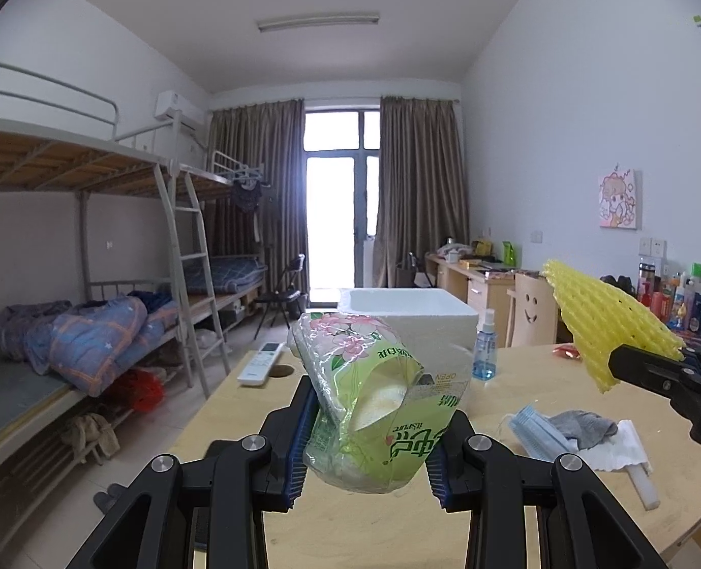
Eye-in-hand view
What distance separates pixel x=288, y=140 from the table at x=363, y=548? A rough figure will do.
4.0 m.
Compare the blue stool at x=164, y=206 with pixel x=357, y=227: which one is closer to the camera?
This photo doesn't show any blue stool.
